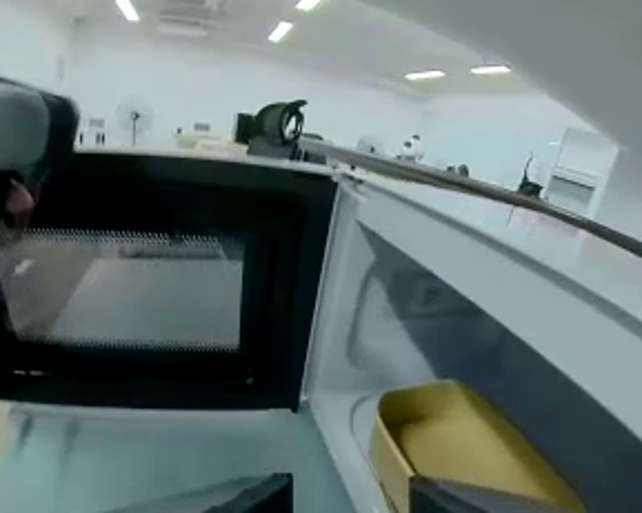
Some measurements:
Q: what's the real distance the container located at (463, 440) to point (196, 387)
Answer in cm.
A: 25.5
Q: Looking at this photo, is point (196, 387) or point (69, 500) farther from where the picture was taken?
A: point (196, 387)
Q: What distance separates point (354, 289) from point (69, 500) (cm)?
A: 29.9
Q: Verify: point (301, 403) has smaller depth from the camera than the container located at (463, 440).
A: nope
